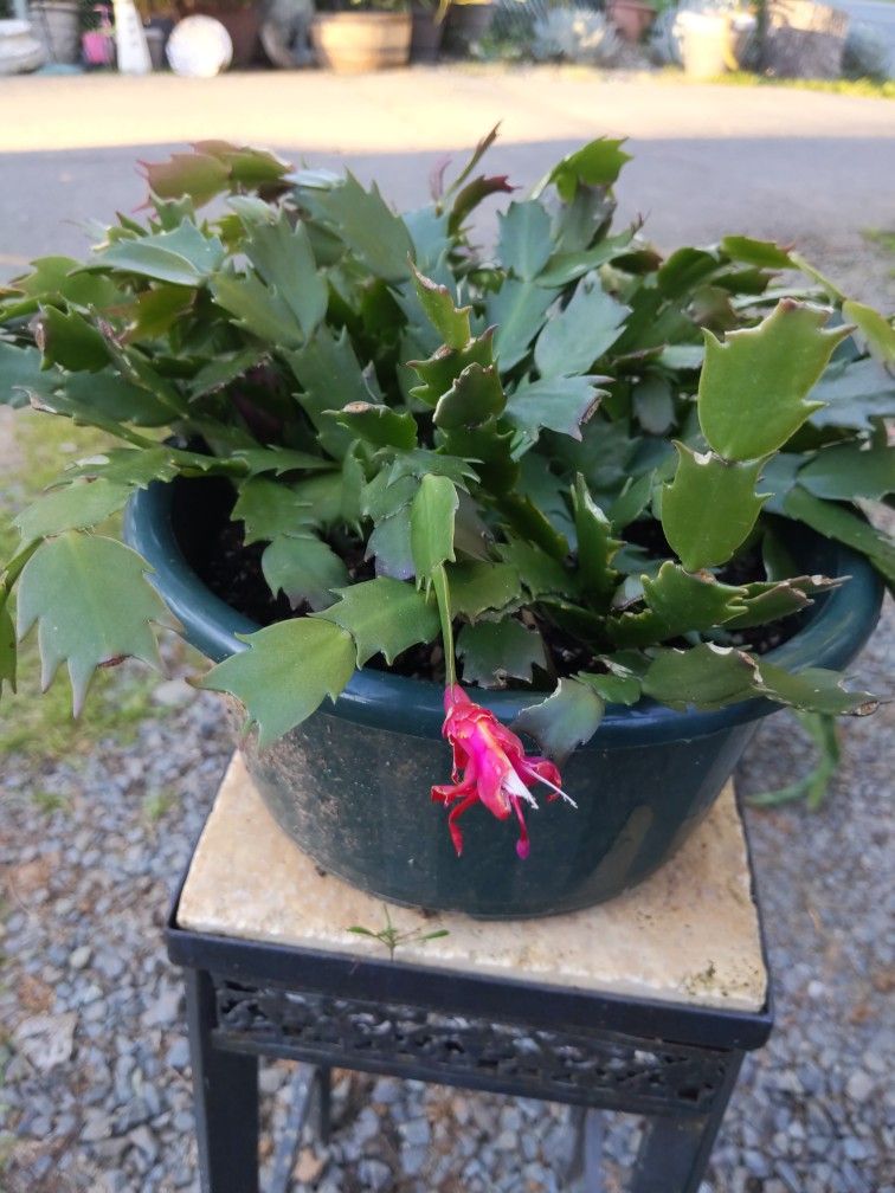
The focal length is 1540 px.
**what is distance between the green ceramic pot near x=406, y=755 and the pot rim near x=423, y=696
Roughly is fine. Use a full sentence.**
Measured in 3D, the distance from the green ceramic pot near x=406, y=755 to the pot rim near x=423, y=696 is 5 cm.

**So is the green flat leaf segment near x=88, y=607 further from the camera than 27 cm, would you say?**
yes

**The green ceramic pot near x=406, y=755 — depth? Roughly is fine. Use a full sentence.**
Seen from the camera, the green ceramic pot near x=406, y=755 lies at a depth of 69 cm.

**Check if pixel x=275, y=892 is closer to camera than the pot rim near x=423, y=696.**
no

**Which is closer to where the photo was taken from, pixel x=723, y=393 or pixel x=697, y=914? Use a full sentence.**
Looking at pixel x=723, y=393 and pixel x=697, y=914, what sits nearer the lens is pixel x=723, y=393.

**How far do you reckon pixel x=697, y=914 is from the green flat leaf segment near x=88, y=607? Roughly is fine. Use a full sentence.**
Pixel x=697, y=914 and the green flat leaf segment near x=88, y=607 sit about 36 cm from each other.

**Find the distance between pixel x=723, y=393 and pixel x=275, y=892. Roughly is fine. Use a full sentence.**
The straight-line distance between pixel x=723, y=393 and pixel x=275, y=892 is 36 cm.

